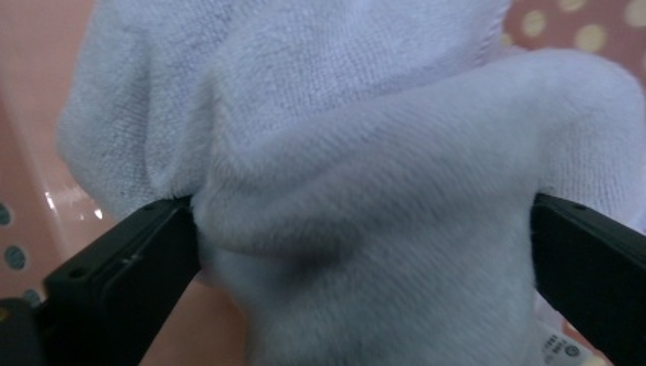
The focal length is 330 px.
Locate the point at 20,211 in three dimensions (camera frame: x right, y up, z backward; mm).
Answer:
(-105, -10, -114)

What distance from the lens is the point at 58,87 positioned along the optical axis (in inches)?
5.15

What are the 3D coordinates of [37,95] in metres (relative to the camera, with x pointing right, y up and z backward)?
(-0.113, 0.035, -0.130)

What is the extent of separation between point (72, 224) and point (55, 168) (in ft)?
0.077

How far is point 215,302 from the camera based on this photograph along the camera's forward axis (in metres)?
0.127

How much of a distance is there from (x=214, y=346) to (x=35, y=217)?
8.1 centimetres

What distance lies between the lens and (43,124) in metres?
0.129

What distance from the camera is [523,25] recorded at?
0.123 metres

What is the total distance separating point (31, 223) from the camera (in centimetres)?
11.6

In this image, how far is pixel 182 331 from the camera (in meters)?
0.129

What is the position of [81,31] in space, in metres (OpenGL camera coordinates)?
(-0.098, 0.062, -0.133)

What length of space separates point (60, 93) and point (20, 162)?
0.100 ft

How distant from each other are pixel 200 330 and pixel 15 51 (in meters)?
0.131

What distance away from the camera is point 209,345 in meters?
0.130

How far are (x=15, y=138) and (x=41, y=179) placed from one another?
1.7 cm

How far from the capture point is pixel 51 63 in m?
0.131

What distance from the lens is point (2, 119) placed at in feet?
0.400
